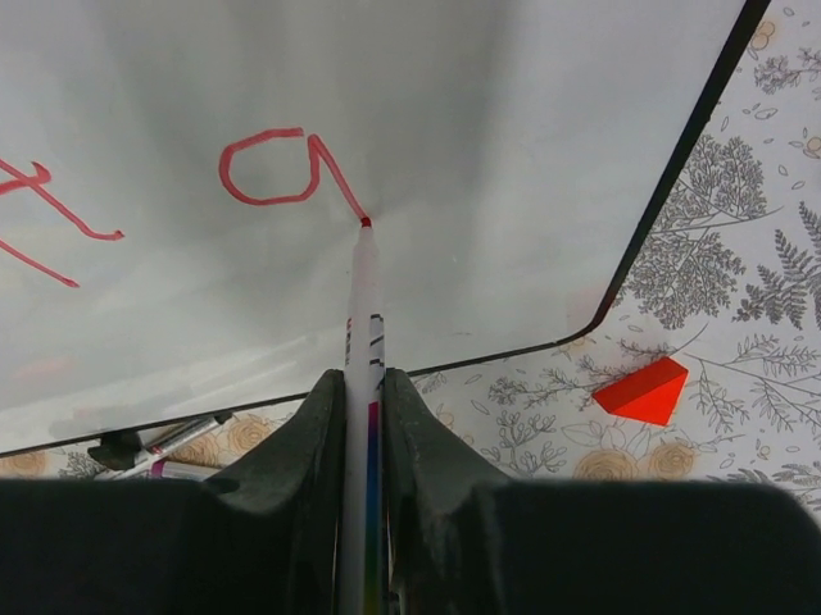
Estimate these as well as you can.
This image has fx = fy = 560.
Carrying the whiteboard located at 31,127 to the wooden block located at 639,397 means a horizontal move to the right in the frame.
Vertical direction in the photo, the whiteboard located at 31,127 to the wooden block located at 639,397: down.
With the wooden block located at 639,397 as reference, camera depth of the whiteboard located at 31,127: closer.
